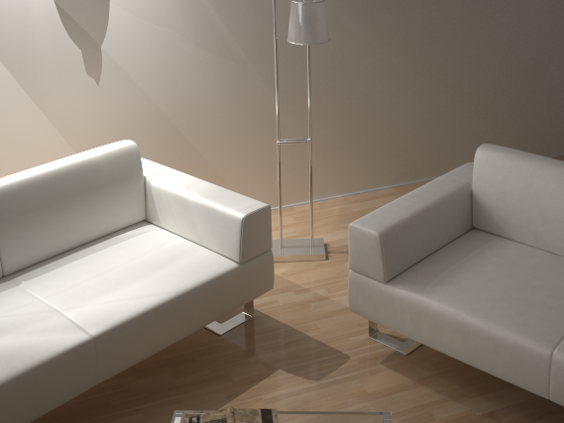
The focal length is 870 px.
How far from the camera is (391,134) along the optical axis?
16.8ft

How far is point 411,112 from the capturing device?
5.11m

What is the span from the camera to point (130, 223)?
3923mm

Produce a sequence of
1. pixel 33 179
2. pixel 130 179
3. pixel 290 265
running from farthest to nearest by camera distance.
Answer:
pixel 290 265, pixel 130 179, pixel 33 179

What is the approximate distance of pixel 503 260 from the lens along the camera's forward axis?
11.6ft

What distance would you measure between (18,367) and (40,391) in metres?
0.11

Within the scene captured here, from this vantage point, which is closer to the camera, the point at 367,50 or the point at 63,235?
the point at 63,235

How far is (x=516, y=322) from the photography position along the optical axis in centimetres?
313

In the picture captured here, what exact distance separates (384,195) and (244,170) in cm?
87

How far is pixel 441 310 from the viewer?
10.7 ft

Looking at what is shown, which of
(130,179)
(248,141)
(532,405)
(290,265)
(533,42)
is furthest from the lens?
(533,42)

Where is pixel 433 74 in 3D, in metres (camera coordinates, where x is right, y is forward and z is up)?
(0.90, 5.06, 0.80)

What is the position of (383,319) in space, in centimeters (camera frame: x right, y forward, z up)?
(39, 350, -41)

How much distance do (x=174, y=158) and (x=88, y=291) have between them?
1398 mm

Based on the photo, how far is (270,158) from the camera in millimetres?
4877

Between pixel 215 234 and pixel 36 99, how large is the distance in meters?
1.29

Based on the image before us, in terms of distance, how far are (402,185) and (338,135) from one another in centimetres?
56

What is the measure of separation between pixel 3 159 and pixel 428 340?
2275 mm

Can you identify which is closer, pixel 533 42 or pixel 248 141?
pixel 248 141

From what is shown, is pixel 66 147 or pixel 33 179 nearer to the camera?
pixel 33 179

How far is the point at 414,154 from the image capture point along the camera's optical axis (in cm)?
522

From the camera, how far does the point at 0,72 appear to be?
13.7 feet

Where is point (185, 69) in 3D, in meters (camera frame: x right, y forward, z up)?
(-0.50, 4.50, 0.73)
